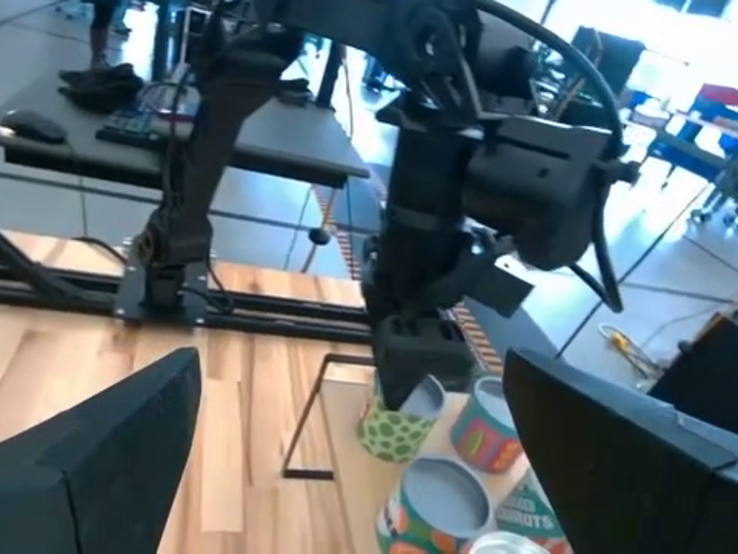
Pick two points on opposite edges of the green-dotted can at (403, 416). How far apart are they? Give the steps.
Actual size ~ 5.5 cm
Opposite edges: (368, 401), (431, 428)
Size in pixels = sqrt((431 - 368)**2 + (428 - 401)**2) = 69 px
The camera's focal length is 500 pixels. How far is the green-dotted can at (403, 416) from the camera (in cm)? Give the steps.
Distance = focal length * actual size / size in pixels = 500 * 5.5 / 69 = 39.9 cm
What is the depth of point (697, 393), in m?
1.81
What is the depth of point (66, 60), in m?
3.55
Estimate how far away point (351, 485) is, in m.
0.39
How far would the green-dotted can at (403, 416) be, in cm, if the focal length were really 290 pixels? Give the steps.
Distance = focal length * actual size / size in pixels = 290 * 5.5 / 69 = 23.1 cm
